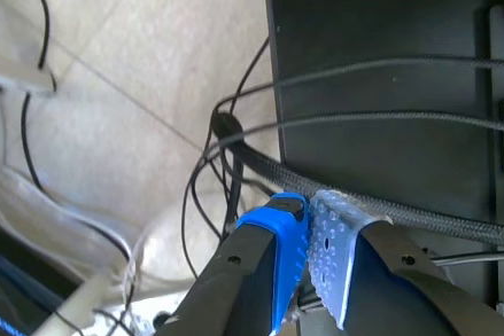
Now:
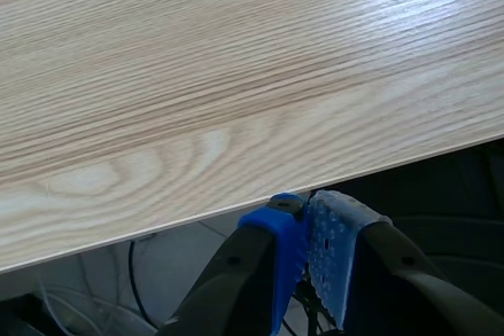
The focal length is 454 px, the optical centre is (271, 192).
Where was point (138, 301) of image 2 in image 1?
[29, 164]
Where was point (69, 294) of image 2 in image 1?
out of view
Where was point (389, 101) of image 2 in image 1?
out of view
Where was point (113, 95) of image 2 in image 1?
out of view
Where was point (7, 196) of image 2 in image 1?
out of view
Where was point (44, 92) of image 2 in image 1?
out of view
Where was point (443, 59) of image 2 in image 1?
out of view
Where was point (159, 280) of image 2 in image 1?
[57, 143]
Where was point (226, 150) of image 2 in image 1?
out of view
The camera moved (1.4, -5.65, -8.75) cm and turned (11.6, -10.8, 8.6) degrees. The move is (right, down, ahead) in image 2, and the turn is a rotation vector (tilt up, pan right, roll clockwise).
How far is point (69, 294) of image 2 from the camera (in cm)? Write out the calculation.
Same point in image 1: out of view, so can't triangulate
Depth ≈ 95.2 cm
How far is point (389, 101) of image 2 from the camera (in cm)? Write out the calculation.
Same point in image 1: out of view, so can't triangulate
Depth ≈ 19.1 cm
